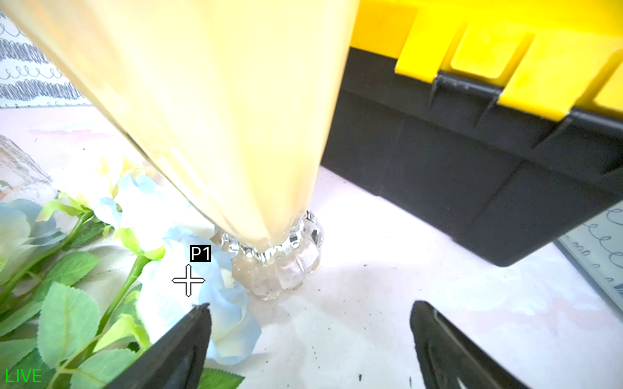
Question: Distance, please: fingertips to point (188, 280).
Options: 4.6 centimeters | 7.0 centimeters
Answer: 7.0 centimeters

